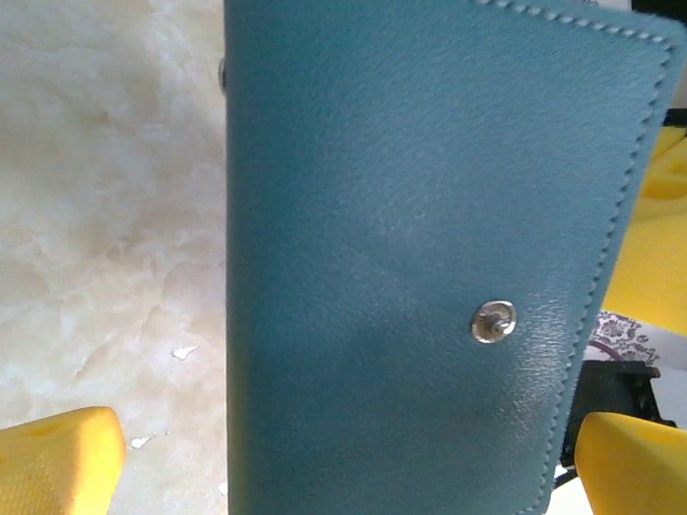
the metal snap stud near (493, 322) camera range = 7.2 cm.
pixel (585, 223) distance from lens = 7.0 cm.
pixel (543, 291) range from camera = 7.2 cm.
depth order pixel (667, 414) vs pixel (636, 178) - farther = Pixel (667, 414).
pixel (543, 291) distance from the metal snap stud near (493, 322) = 0.9 cm.
